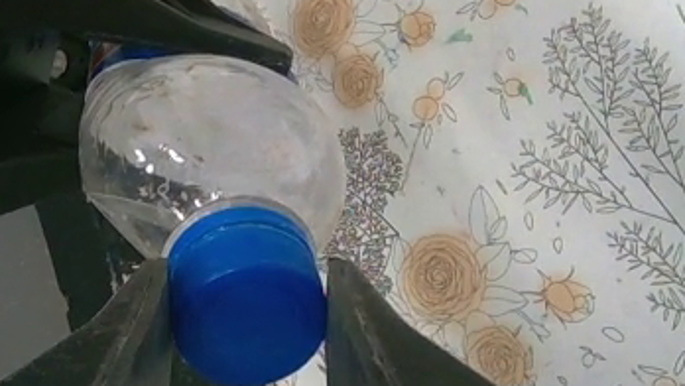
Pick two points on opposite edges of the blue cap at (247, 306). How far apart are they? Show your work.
Actual size ≈ 3.4 cm
Edges: (227, 206), (263, 384)
Size in the image = √((263 − 227)² + (384 − 206)²) = 182 px
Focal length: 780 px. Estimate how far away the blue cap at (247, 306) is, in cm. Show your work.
Distance from the camera = focal length × actual size / size in the image = 780 × 3.4 / 182 = 14.6 cm
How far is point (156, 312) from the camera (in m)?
0.115
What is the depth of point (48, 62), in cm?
25.0
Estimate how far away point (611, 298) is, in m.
0.295
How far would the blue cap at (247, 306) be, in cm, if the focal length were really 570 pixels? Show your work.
Distance from the camera = focal length × actual size / size in the image = 570 × 3.4 / 182 = 10.6 cm
